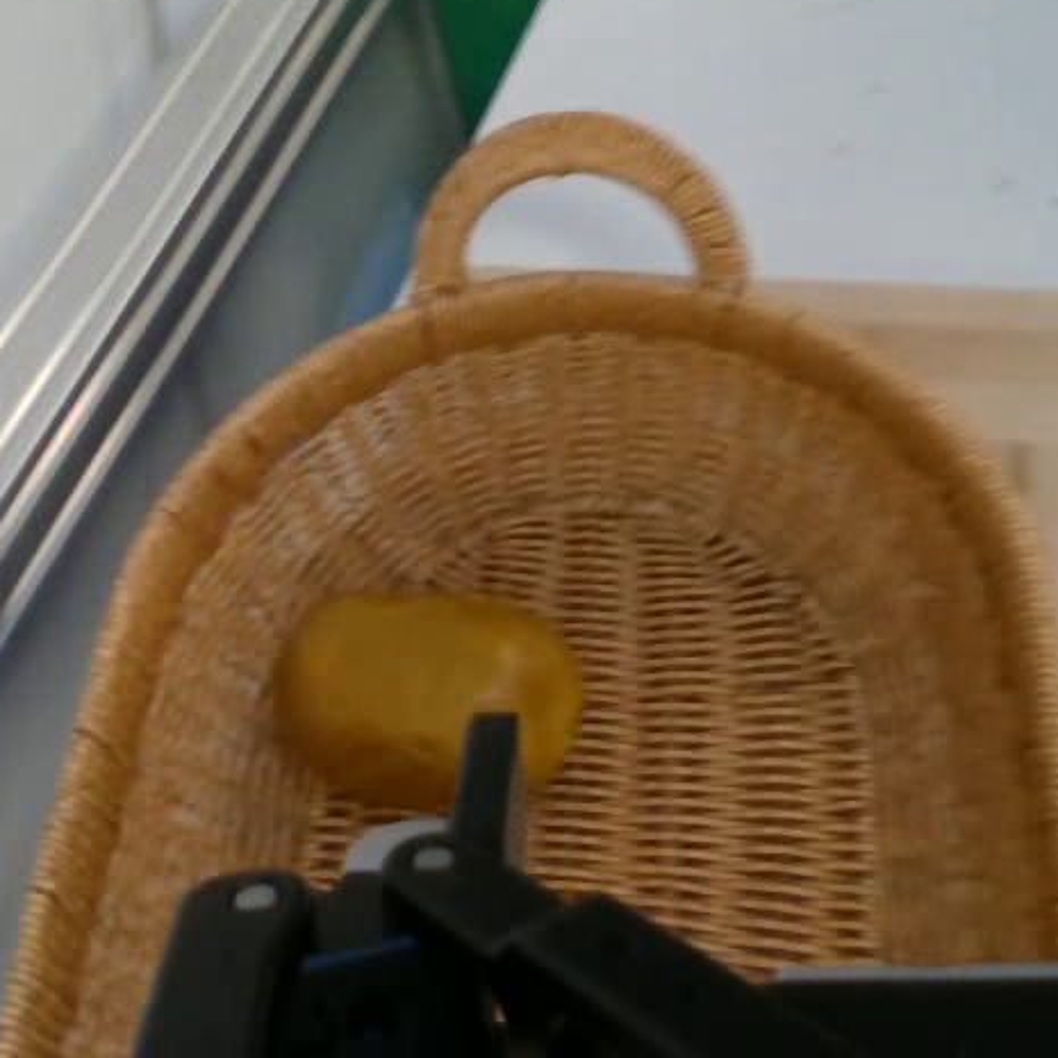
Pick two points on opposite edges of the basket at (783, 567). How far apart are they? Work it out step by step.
Actual span: about 25.2 cm
Edge pixels: (113, 605), (1024, 522)
Span in the image = sqrt((1024 - 113)^2 + (605 - 522)^2) = 915 px
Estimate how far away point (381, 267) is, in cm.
95.6
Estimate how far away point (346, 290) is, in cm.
91.4
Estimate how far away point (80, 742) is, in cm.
37.1
